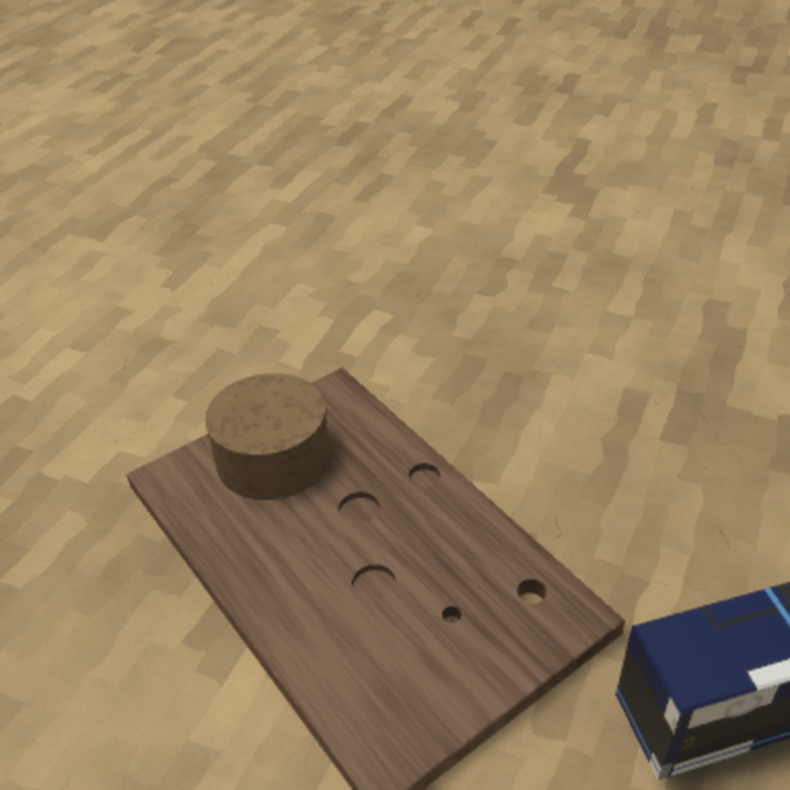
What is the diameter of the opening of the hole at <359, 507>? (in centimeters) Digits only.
1.6
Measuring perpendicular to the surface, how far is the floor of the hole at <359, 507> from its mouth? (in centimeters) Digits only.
0.3
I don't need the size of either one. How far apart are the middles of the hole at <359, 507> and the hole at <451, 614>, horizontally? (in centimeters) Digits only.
5.9
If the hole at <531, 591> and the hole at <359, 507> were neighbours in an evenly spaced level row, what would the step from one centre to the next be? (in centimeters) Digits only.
7.3
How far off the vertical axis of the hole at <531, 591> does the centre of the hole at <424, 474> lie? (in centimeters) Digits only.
6.7
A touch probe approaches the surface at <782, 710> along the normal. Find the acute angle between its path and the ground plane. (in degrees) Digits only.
0
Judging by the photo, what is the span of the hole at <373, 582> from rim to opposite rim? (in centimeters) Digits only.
1.5
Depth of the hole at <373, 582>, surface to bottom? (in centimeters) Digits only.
0.3
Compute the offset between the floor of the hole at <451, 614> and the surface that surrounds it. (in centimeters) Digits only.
0.6
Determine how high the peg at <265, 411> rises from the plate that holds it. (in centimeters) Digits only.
2.5
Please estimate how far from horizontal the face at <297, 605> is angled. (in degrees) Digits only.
0
